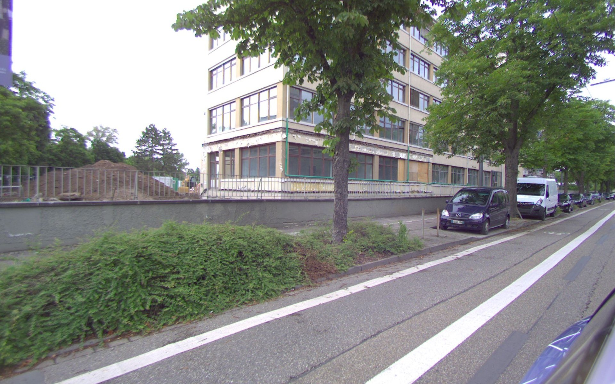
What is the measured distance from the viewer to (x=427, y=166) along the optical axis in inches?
1520

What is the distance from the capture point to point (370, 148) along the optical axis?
3037 centimetres

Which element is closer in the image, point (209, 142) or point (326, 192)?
point (326, 192)

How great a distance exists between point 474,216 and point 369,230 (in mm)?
6442

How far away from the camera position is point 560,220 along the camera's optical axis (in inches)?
690

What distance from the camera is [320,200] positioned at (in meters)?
12.5

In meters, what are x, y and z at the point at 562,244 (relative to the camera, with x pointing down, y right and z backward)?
(1.58, 7.53, -9.25)

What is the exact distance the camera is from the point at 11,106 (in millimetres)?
24114

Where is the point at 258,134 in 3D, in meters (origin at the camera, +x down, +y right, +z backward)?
(-4.08, -3.57, -25.17)

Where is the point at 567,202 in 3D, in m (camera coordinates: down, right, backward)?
(1.04, 20.82, -25.07)

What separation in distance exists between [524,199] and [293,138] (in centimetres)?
1503

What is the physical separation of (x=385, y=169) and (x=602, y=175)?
1541 inches

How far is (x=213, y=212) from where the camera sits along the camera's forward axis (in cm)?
945

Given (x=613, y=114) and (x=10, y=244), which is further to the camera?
(x=613, y=114)

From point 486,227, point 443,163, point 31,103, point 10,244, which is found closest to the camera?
point 10,244

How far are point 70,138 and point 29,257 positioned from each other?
77.8 metres

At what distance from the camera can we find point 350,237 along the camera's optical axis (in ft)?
23.0

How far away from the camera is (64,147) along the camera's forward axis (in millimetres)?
68201

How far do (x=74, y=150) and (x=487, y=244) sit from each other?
266 feet

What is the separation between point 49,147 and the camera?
65.7 m

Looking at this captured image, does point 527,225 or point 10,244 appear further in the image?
point 527,225

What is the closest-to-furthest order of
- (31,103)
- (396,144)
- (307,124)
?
(307,124) < (31,103) < (396,144)

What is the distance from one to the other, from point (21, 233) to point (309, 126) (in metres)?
19.9
